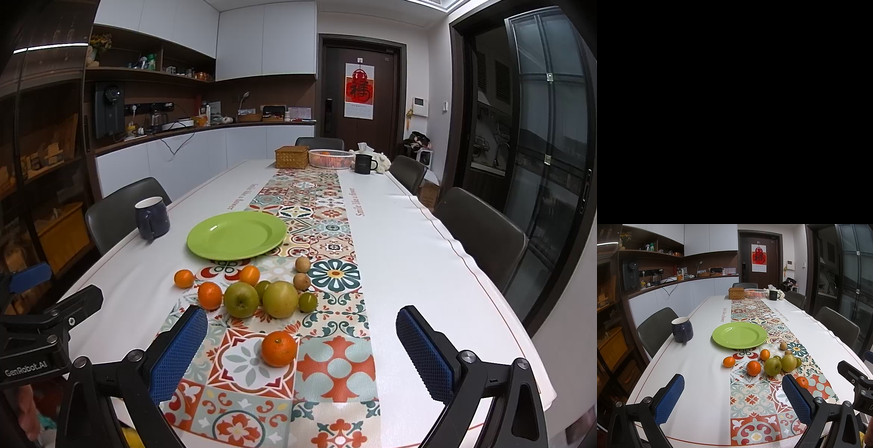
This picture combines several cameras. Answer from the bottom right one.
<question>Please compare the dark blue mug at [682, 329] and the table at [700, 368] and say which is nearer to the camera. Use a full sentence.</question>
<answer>From the camera's viewpoint, the closer of the dark blue mug at [682, 329] and the table at [700, 368] is the table.</answer>
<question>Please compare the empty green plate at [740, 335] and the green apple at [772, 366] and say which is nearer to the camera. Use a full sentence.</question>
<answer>From the camera's viewpoint, the closer of the empty green plate at [740, 335] and the green apple at [772, 366] is the green apple.</answer>
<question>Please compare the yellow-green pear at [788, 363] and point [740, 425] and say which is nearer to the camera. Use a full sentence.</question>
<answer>From the camera's viewpoint, the closer of the yellow-green pear at [788, 363] and point [740, 425] is point [740, 425].</answer>
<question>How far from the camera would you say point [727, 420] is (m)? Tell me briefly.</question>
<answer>Point [727, 420] appears at a camera distance of 0.197 m.</answer>
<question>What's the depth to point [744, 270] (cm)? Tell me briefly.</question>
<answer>Point [744, 270] is at a depth of 233.2 cm.</answer>
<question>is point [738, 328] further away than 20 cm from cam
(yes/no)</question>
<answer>yes</answer>
